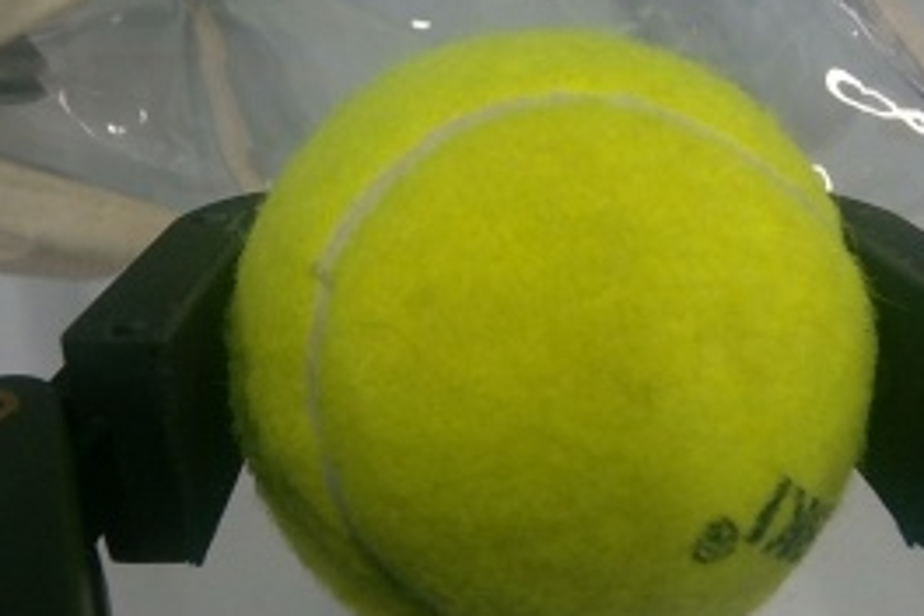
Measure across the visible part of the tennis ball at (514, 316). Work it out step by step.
Real size ≈ 5.0 cm
Edge pixels: (324, 126), (780, 582)
Size in pixels = √((780 − 324)² + (582 − 126)²) = 645 px
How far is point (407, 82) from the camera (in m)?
0.061
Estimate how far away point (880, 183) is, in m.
0.258
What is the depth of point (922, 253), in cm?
8.4
